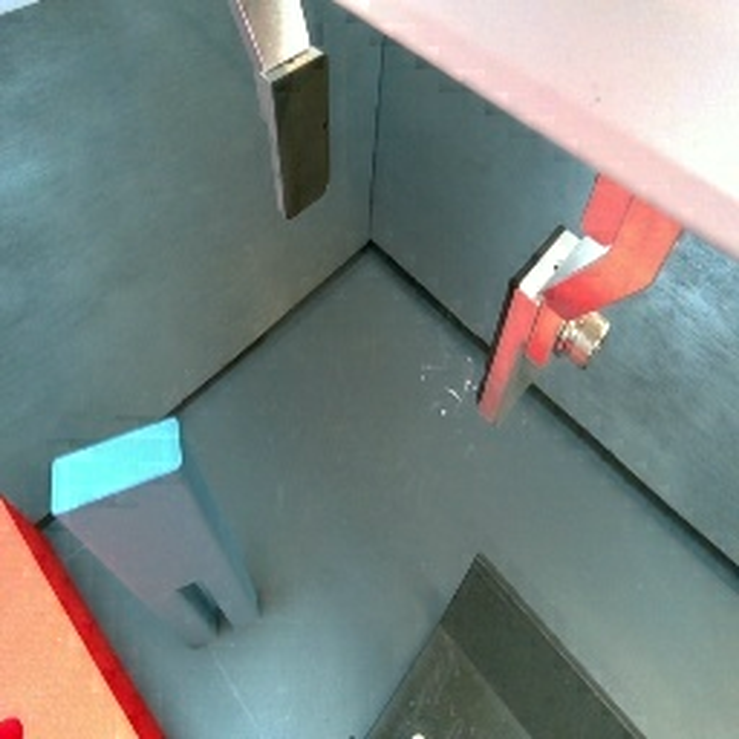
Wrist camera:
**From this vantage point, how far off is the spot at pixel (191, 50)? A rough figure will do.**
13 inches or so.

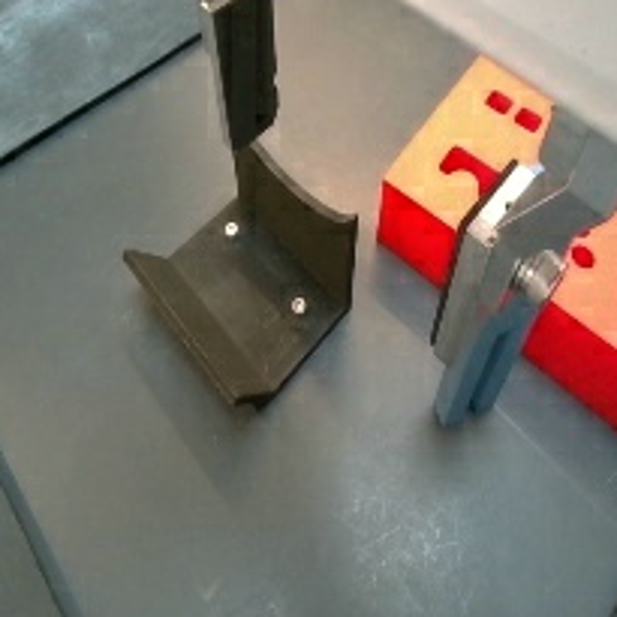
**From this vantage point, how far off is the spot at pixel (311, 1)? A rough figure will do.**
20 inches or so.

